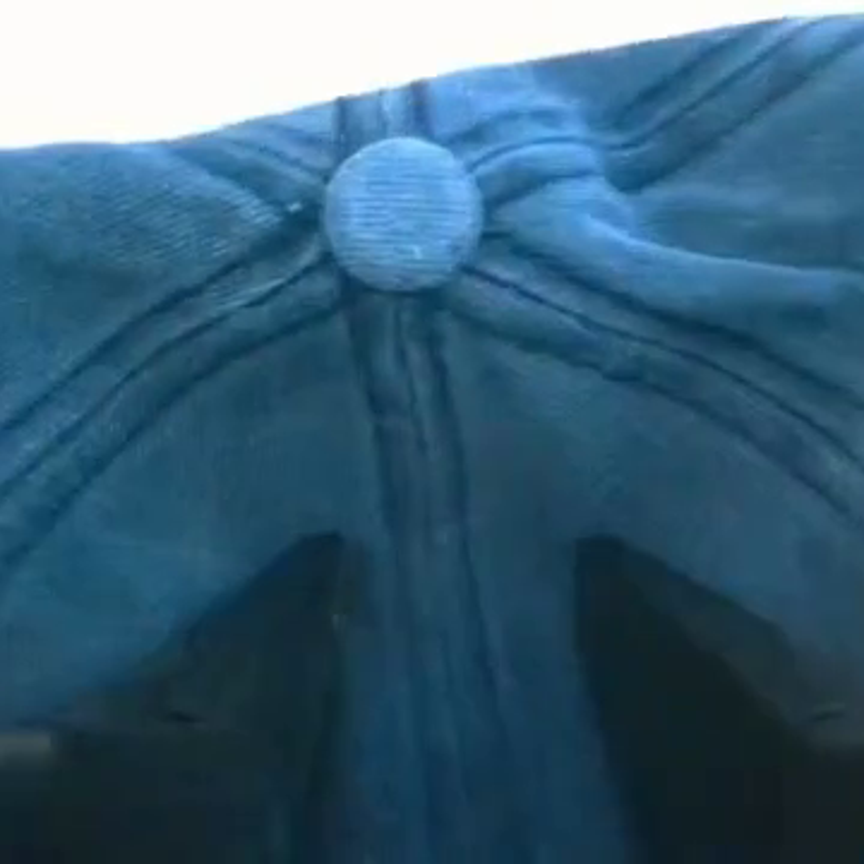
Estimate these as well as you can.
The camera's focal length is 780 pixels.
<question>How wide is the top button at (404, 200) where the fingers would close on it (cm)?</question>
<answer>2 cm</answer>
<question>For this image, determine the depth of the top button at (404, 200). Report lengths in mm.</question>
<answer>103 mm</answer>
